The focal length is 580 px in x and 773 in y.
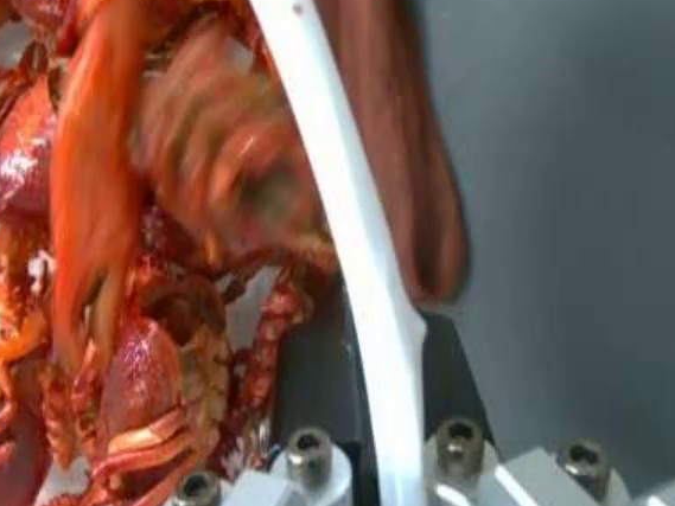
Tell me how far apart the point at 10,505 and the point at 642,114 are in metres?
0.314

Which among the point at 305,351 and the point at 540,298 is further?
the point at 540,298

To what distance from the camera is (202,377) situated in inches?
5.43

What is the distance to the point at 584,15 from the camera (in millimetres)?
318

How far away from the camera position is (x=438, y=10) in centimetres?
37.2

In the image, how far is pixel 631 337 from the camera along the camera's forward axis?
34.2cm

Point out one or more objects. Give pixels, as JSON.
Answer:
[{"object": "shrimp", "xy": [95, 186]}]

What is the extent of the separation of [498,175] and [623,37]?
0.093 metres

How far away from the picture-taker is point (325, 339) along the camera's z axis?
0.119 m

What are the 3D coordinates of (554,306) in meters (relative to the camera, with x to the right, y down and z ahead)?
(0.136, 0.025, 0.369)

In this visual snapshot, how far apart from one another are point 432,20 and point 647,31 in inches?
4.95

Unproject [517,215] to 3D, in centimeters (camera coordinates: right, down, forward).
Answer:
(11.3, -1.8, 37.1)

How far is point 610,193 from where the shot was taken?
331mm

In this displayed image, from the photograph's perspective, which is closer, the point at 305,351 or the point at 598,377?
the point at 305,351

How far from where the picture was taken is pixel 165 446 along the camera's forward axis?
135mm

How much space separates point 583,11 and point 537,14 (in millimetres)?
25

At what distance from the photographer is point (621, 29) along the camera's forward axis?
1.010 feet
